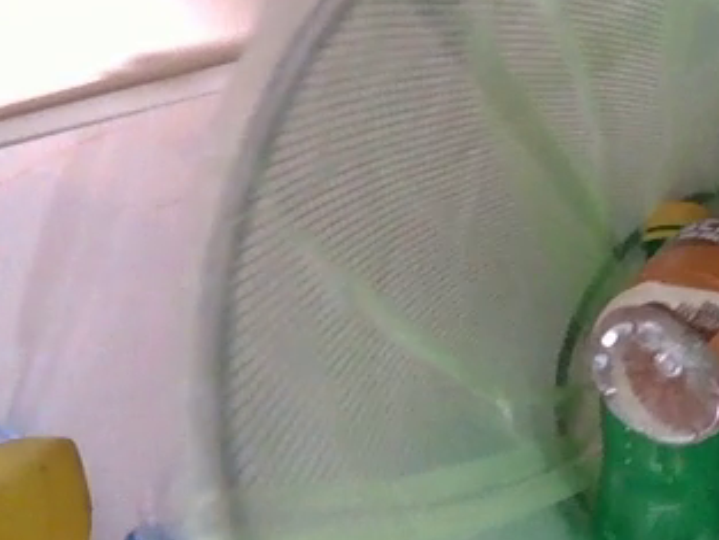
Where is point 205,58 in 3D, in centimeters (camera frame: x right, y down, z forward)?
(-10.5, -14.5, 62.0)

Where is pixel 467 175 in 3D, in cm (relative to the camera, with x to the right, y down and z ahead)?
(3.6, -3.2, 29.9)

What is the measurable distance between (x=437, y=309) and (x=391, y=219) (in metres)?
0.048

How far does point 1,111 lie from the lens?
68.1 centimetres

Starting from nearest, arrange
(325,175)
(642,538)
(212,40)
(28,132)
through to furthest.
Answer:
(325,175)
(642,538)
(212,40)
(28,132)

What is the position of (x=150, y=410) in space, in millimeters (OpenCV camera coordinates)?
(-120, 80, 555)

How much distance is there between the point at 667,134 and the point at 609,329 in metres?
0.091

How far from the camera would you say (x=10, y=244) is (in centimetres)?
63.8

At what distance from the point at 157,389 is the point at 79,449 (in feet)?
0.199

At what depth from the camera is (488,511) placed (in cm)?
31.6

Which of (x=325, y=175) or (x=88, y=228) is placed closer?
(x=325, y=175)

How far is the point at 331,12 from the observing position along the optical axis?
224mm

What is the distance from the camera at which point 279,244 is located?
0.231 m

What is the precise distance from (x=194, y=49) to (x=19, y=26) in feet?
0.354

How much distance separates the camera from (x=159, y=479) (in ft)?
1.772

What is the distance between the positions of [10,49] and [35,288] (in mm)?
158

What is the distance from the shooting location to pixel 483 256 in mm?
330

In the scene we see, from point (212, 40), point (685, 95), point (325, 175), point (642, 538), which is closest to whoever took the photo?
point (325, 175)

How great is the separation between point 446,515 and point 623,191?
17.3 cm

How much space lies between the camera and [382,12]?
9.21 inches

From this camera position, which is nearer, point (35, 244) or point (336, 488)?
point (336, 488)

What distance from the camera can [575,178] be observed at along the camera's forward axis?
1.175 ft
